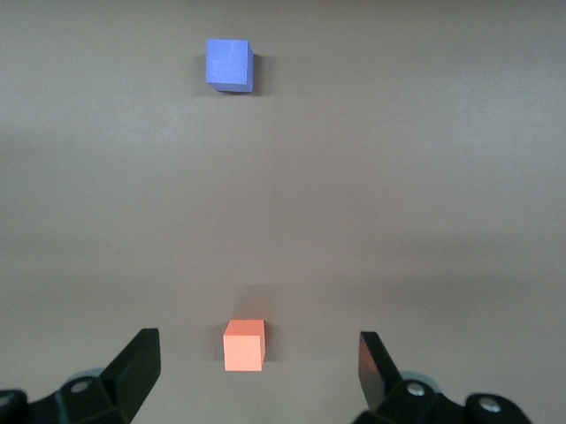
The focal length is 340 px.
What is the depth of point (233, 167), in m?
0.560
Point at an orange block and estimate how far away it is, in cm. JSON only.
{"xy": [244, 335], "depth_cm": 55.0}
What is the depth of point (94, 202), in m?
0.576
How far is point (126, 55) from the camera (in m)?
0.537
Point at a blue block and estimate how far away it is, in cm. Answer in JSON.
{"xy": [228, 56], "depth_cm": 48.1}
